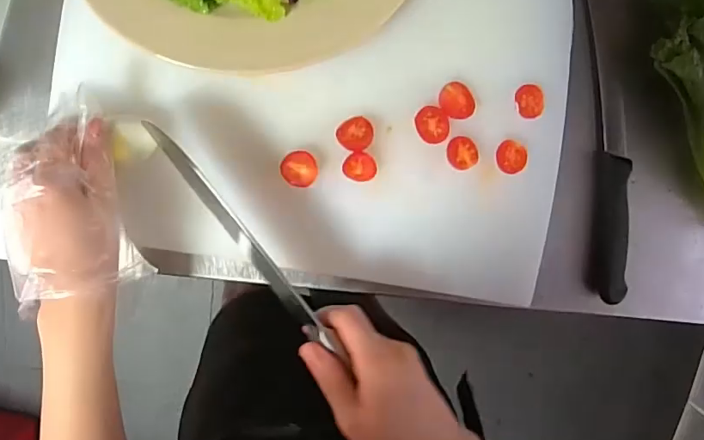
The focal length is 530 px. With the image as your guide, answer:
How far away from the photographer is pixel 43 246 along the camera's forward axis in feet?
0.893

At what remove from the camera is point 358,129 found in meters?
0.369

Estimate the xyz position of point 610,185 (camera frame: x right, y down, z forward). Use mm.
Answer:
(230, -34, 427)

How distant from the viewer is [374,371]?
31.2 centimetres

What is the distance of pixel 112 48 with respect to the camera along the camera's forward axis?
34.2 cm

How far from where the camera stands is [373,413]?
11.97 inches

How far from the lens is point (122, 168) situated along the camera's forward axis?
1.085 ft

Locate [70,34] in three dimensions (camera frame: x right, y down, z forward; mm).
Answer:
(-201, -146, 340)

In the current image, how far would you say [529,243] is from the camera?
1.355 feet

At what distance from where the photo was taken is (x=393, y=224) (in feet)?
1.304

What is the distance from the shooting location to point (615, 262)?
1.409 feet

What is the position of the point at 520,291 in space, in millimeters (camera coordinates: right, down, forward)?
(140, 54, 417)
